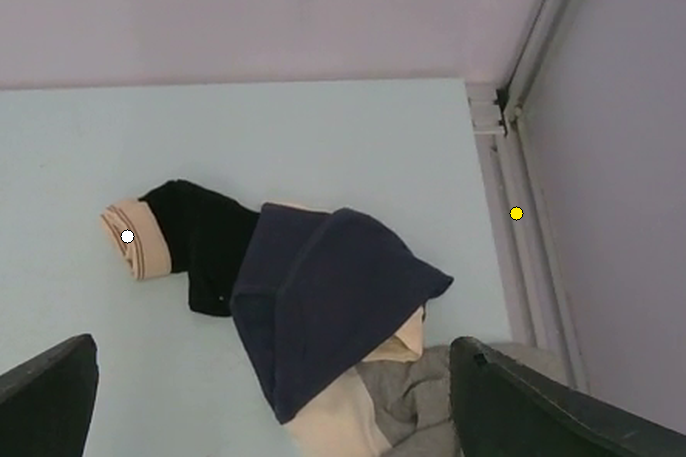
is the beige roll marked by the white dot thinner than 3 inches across Yes.
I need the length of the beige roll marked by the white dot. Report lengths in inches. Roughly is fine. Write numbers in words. Three inches.
